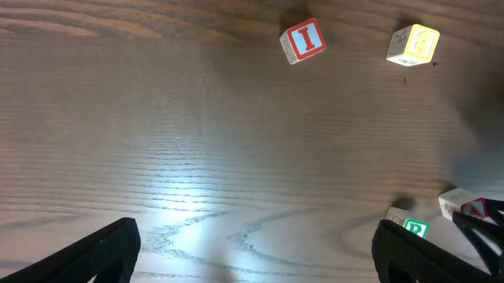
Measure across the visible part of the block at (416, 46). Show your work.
Real size ~ 4.1 cm
Edges: (391, 38), (433, 52)
Apparent size = sqrt((433 - 391)**2 + (52 - 38)**2) = 44 px
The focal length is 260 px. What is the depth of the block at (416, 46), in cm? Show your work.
Distance = focal length * real size / apparent size = 260 * 4.1 / 44 = 24.2 cm
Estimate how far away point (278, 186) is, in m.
0.283
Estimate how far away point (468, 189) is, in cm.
30.8
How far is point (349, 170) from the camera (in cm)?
28.8
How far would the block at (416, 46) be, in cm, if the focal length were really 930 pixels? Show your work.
Distance = focal length * real size / apparent size = 930 * 4.1 / 44 = 86.7 cm
